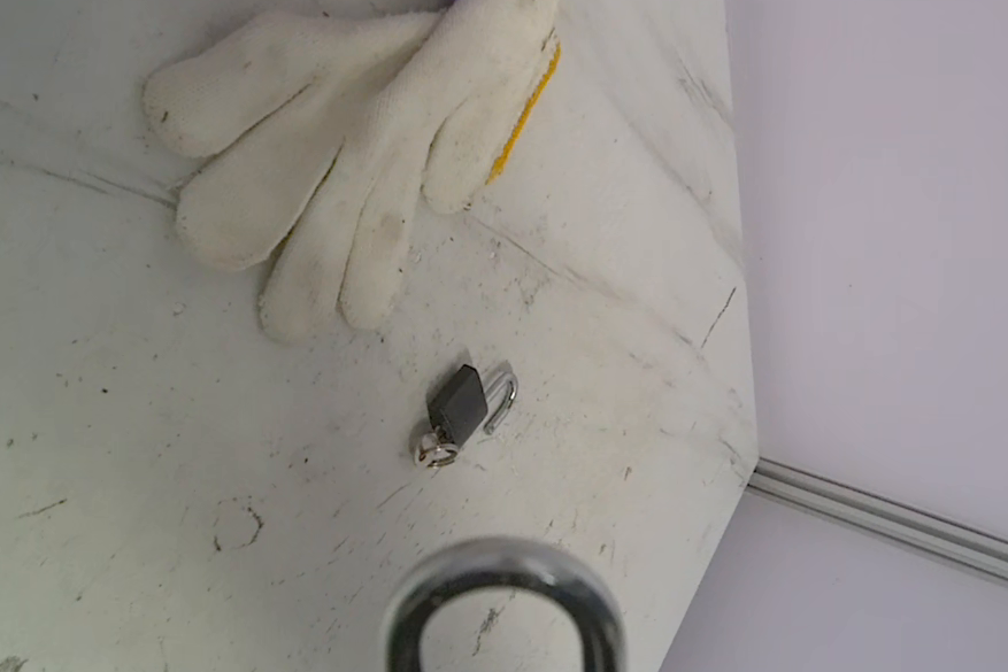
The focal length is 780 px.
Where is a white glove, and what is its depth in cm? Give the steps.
Position in the image: (338, 113)
Edges: (348, 20), (397, 297)
Span in pixels = √((397 - 348)² + (297 - 20)²) = 281 px
Actual span ≈ 10.1 cm
Depth = focal length · actual span / span in pixels = 780 · 10.1 / 281 = 28.0 cm
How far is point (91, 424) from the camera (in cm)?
23.5
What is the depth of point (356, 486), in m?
0.338
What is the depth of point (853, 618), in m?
0.799
